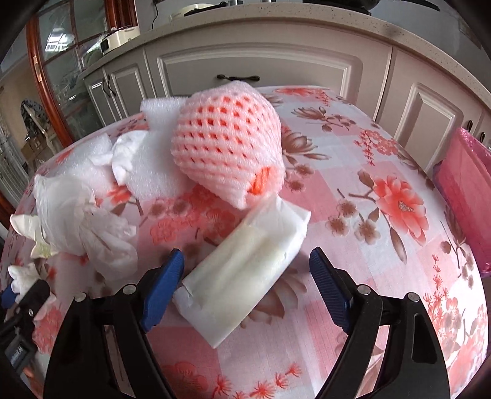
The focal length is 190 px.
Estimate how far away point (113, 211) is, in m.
0.156
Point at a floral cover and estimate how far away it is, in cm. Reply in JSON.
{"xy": [380, 220], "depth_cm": 13.4}
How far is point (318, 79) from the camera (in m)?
0.344
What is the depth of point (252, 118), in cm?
10.7
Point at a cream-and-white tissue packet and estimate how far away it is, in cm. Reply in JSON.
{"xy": [234, 277], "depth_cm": 9.4}
